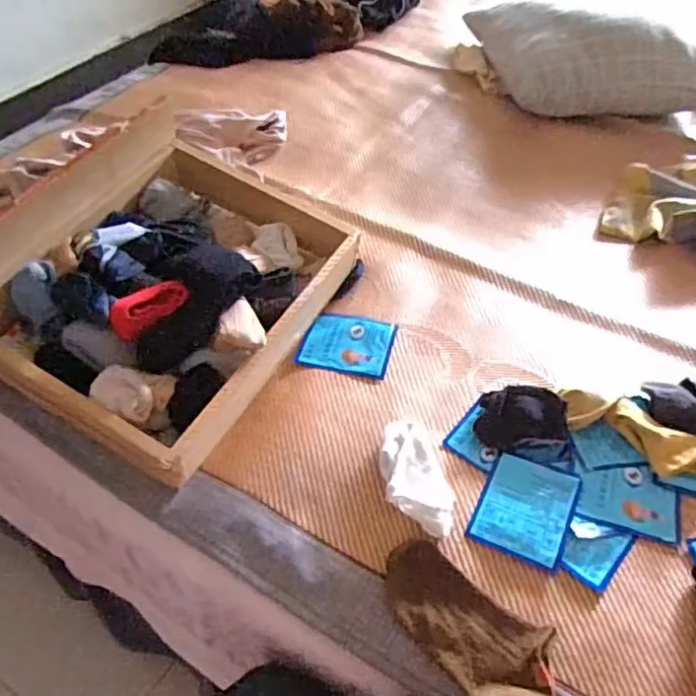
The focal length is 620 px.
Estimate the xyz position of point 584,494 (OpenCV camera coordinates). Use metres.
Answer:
(0.236, 0.147, 0.616)

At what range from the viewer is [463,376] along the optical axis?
0.722 metres

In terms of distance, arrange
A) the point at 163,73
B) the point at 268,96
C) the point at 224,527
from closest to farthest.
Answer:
the point at 224,527, the point at 268,96, the point at 163,73

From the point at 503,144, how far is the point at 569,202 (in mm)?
179

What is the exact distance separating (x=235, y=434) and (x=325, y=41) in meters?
0.942

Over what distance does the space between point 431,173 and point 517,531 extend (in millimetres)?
602

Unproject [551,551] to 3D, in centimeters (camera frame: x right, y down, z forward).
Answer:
(19.1, 19.1, 57.6)

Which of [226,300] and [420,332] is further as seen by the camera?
[420,332]

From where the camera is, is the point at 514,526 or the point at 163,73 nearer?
the point at 514,526

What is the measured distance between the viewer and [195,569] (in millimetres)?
623

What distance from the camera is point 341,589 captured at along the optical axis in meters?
0.577

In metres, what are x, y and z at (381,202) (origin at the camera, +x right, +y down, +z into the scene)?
(0.050, -0.219, 0.926)

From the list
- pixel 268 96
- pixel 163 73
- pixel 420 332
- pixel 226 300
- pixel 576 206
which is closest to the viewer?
pixel 226 300

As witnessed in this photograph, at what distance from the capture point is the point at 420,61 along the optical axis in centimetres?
125.8

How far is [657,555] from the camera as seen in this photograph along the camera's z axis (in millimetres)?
580

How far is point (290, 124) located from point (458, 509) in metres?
0.739

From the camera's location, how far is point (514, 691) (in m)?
0.371

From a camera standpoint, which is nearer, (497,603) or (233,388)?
(497,603)

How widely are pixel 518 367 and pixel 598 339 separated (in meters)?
0.120

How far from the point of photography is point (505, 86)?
111.7 centimetres

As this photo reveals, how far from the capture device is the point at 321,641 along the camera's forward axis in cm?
56.5

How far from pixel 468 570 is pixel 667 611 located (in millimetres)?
176

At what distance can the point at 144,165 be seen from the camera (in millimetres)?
785
